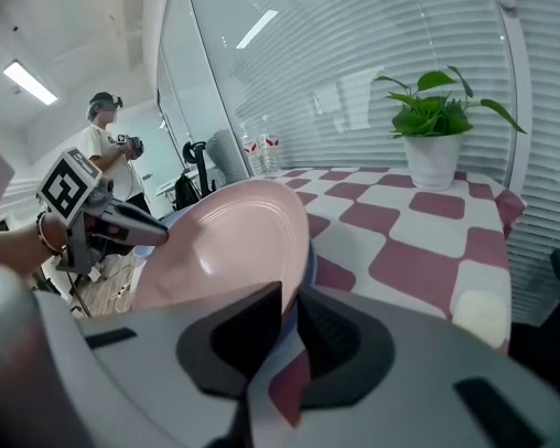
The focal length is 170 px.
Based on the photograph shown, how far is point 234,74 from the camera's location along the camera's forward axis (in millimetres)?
575

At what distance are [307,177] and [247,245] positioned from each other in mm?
359

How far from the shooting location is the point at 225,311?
7.4 cm

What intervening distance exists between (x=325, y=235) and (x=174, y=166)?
3822 mm

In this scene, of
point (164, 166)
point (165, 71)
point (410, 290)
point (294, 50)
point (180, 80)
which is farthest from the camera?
point (164, 166)

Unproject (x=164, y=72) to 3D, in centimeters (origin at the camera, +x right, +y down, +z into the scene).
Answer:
(-138.7, -167.5, 124.8)

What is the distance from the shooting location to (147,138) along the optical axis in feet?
8.442

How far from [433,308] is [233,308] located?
6.27 inches

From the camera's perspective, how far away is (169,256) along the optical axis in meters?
0.220

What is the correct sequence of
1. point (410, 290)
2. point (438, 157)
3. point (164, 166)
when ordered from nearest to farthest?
point (410, 290)
point (438, 157)
point (164, 166)

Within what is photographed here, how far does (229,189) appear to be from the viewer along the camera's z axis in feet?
0.800

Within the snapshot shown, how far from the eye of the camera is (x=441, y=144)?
163 mm

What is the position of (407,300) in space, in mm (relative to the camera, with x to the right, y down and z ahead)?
(113, 73, 122)

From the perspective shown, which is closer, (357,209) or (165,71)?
(357,209)

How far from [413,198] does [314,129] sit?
0.394 m

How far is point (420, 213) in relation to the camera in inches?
7.73

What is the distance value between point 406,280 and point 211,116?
1281mm

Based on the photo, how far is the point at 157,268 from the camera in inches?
7.74

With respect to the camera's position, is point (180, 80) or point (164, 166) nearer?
point (180, 80)

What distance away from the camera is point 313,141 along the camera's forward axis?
52.2cm

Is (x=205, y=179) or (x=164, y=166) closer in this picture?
(x=205, y=179)

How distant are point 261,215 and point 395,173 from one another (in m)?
0.326

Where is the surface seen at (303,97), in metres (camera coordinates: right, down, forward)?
(0.071, -0.404, 0.440)
